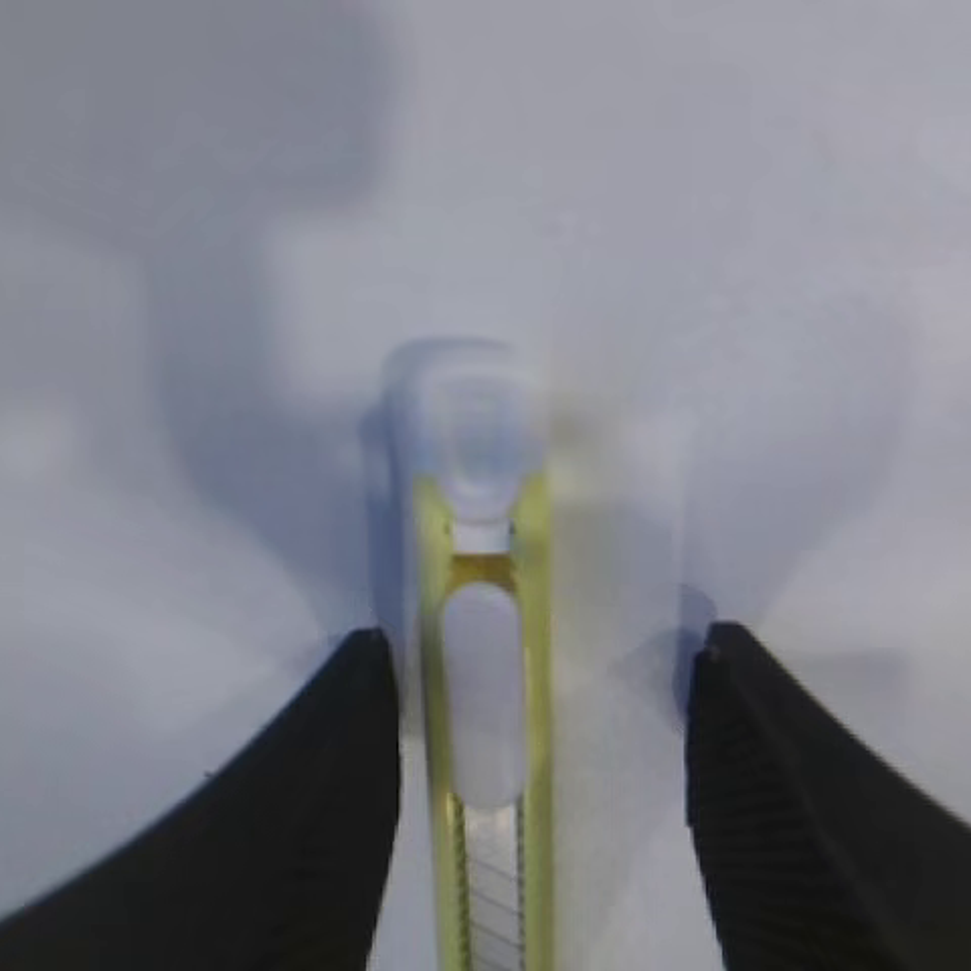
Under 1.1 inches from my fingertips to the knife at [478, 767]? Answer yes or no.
yes
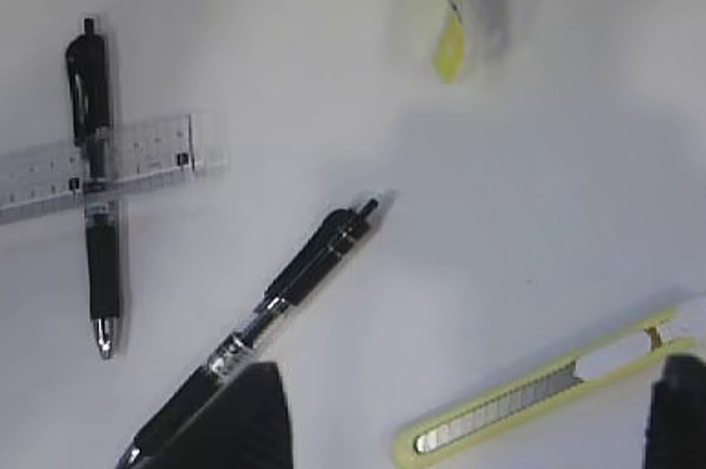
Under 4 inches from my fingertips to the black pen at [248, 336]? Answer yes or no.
no
